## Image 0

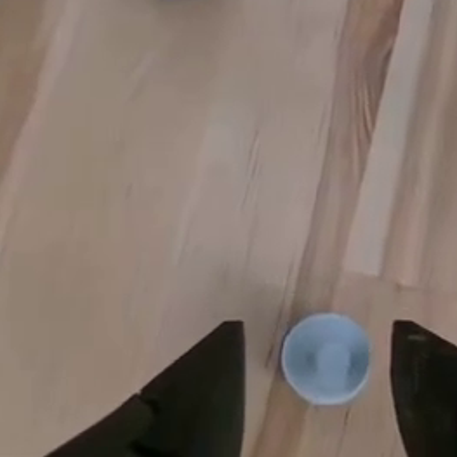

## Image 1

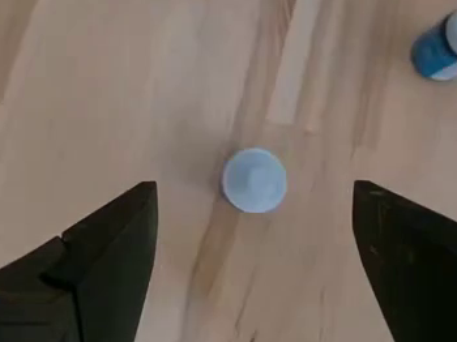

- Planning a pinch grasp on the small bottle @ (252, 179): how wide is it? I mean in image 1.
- roughly 0.018 meters
